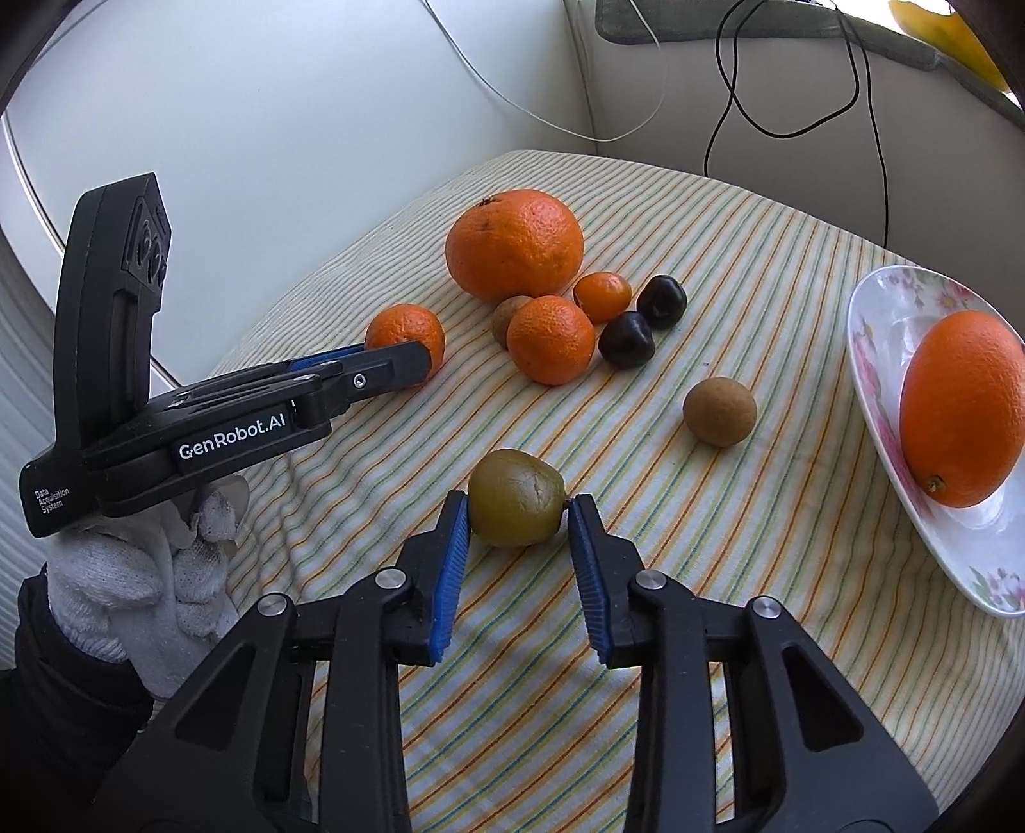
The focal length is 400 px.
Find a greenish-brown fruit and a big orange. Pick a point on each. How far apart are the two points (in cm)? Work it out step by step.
Greenish-brown fruit: at (516, 507), depth ≈ 11.1 cm
Big orange: at (514, 244), depth ≈ 17.4 cm
Offset in the image plane ≈ 10.5 cm
Depth offset = 17.4 − 11.1 = 6.3 cm
Distance = √(offset in the image plane² + depth offset²) = √(10.5² + 6.3²) = 12.2 cm
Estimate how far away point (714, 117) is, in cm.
33.0
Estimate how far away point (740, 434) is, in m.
0.123
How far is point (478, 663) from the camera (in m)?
0.106
